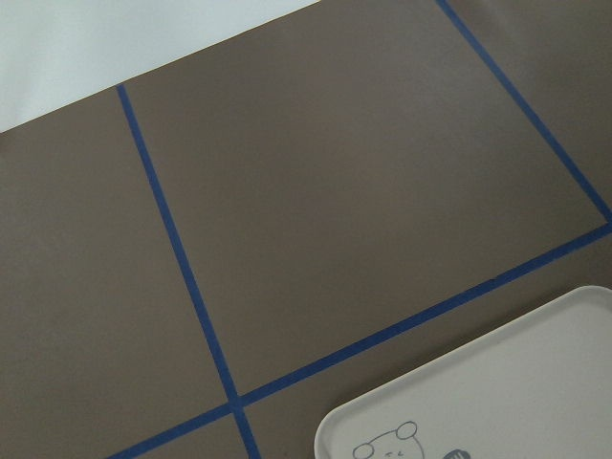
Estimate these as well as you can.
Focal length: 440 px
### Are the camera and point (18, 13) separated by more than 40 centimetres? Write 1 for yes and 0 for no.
1

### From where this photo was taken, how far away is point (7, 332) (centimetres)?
44.4 centimetres.

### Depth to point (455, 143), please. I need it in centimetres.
47.4 centimetres.

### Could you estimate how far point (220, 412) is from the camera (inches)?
15.8 inches.

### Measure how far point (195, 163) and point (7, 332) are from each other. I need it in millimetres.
254 millimetres.

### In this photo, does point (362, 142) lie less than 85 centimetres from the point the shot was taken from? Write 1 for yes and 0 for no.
1

